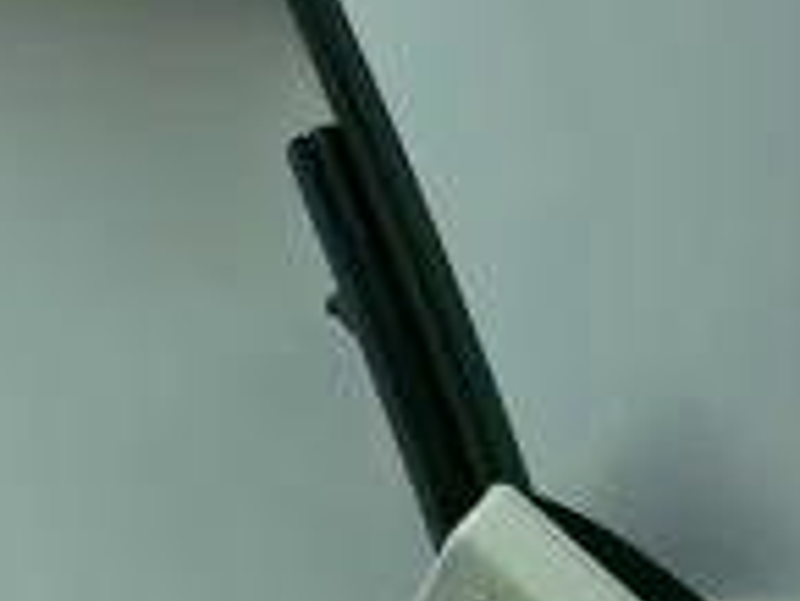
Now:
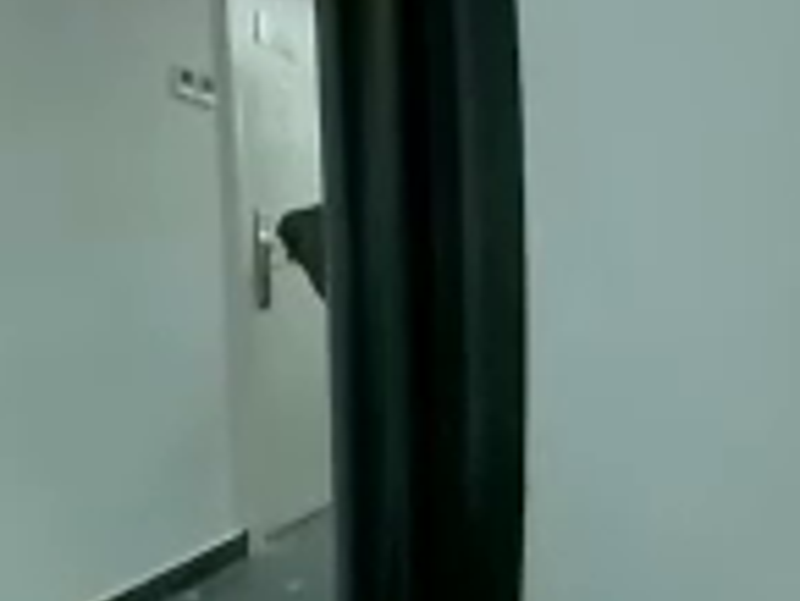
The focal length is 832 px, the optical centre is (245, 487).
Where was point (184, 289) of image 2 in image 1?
hidden
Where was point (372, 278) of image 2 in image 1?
[378, 323]
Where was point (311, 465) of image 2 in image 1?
hidden
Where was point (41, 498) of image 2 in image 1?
[309, 583]
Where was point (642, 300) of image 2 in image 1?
[514, 283]
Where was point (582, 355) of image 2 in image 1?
[499, 326]
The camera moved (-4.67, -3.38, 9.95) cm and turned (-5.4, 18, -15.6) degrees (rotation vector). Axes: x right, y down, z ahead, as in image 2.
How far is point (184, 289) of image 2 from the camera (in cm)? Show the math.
Same point in image 1: hidden, so can't triangulate
Depth by eye ≈ 236.2 cm
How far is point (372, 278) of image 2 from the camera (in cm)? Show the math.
Same point in image 1: (378, 323)
Lens distortion: small
Without the rotation = (378, 323) rotated by (5.4, -18, 15.6) degrees = (168, 249)
Parallax in x = 168 - 372 = -204 px
Pixels from centre = 168 - 245 = -77 px
Depth = (focal length · move right - pixels from centre · move ahead) / parallax = (832 · (-4.67) - (-77) · 9.95) / (-204) = (-3885.44 - (-766.15)) / (-204) = -3119.29 / (-204) = 15.3 cm
